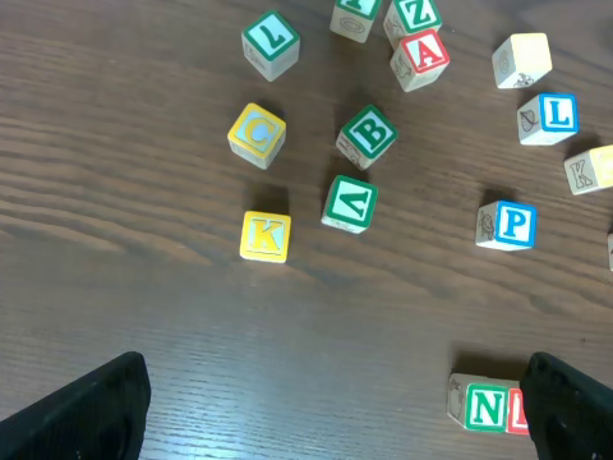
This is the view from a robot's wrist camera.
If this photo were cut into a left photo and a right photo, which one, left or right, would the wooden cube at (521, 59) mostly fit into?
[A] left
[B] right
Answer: [B]
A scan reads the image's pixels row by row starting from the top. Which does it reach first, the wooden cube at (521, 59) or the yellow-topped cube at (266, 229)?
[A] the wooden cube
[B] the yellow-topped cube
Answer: [A]
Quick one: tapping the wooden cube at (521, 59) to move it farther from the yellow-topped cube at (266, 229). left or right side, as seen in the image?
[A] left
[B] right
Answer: [A]
